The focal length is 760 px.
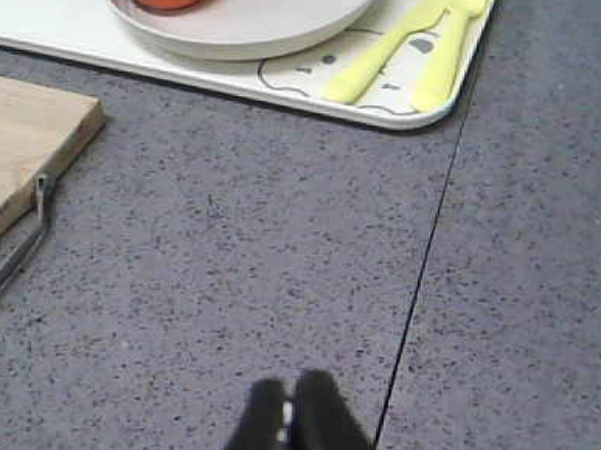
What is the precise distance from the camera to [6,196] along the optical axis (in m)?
0.393

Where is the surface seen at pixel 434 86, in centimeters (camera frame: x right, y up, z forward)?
(8.0, 8.3, 46.0)

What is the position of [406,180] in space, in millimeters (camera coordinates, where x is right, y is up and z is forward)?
(58, 24, 418)

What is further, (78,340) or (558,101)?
(558,101)

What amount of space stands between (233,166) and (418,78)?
13.4cm

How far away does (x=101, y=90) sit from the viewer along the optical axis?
483 mm

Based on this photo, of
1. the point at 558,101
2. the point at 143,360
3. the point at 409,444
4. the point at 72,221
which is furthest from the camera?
the point at 558,101

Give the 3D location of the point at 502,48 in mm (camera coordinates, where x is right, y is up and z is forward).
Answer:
(132, 115, 505)

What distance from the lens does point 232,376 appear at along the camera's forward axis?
1.095 feet

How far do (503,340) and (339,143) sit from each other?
155mm

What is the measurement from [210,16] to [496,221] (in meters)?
0.259

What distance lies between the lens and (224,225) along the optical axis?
1.301ft

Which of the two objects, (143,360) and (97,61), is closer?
(143,360)

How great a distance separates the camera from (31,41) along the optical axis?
498mm

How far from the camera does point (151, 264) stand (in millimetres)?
380

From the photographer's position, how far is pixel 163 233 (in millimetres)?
394

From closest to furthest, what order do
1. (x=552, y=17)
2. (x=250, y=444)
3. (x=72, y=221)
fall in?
(x=250, y=444)
(x=72, y=221)
(x=552, y=17)

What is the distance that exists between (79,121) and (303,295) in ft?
0.566

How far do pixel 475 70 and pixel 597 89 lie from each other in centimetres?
7.3

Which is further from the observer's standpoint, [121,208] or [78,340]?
[121,208]

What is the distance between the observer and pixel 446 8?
52.7 cm

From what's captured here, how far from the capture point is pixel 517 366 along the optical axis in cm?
33.5

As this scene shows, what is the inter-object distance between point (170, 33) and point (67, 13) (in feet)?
0.273
